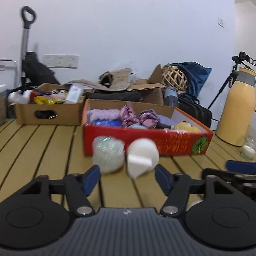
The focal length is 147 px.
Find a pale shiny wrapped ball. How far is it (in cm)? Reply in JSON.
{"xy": [108, 155], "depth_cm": 23.5}
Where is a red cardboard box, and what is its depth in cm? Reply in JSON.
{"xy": [146, 137], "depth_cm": 29.8}
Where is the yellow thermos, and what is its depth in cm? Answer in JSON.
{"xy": [237, 110], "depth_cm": 43.3}
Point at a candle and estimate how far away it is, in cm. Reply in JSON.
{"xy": [251, 146], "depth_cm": 37.0}
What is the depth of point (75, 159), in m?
0.280
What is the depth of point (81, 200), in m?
0.068
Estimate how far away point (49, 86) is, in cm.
60.5
